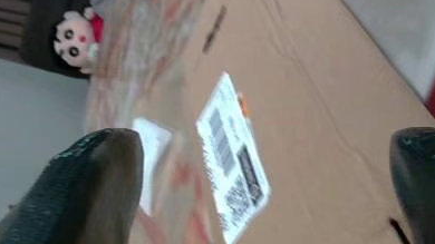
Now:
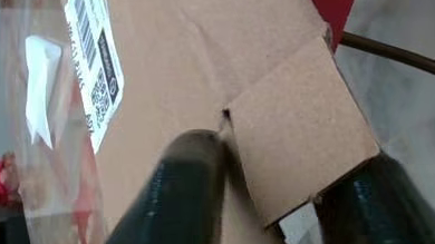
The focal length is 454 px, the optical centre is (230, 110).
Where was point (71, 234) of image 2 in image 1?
out of view
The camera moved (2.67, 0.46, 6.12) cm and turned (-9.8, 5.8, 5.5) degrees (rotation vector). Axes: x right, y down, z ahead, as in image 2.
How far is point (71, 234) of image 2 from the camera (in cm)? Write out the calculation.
Match in image 1: out of view, so can't triangulate
Depth by eye ~ 28.4 cm
